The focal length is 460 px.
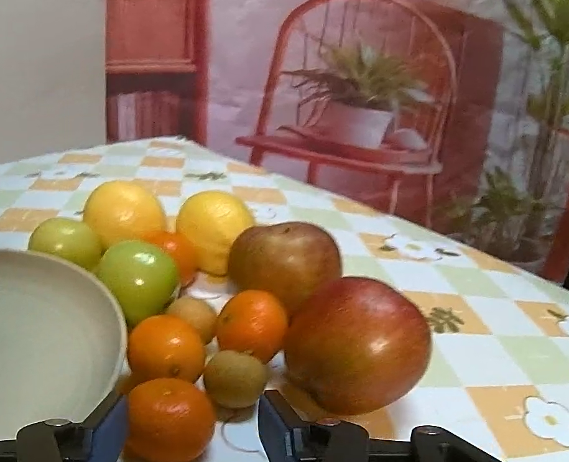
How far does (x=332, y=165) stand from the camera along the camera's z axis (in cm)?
99.5

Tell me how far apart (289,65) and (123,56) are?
33.2 centimetres

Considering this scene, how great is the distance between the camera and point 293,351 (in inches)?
8.09

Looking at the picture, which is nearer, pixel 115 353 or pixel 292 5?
pixel 115 353

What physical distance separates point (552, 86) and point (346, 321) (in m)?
1.080

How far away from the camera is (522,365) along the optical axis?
0.265m

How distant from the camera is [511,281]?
39.4cm

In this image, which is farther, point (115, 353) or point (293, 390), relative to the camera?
point (293, 390)

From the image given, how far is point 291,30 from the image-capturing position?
878 mm

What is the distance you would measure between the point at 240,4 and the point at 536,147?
75.5 cm

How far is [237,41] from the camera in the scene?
87.6 centimetres

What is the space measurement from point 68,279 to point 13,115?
117.3 cm

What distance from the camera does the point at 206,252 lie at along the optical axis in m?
0.294

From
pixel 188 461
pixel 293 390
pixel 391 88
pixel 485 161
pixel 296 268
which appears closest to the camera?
pixel 188 461

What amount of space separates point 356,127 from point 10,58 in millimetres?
946

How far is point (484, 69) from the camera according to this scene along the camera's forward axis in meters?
0.940

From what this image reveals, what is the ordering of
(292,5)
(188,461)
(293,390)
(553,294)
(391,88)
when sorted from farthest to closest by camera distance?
(391,88) → (292,5) → (553,294) → (293,390) → (188,461)

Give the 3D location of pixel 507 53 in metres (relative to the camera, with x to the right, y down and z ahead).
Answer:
(0.526, -0.415, 0.927)

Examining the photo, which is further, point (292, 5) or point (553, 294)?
point (292, 5)

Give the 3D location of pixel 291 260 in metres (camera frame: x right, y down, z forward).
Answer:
(0.004, 0.015, 0.242)

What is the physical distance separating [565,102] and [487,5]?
0.311 m

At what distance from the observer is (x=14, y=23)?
1046 mm

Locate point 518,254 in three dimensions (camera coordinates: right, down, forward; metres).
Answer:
(0.623, 0.040, 1.117)
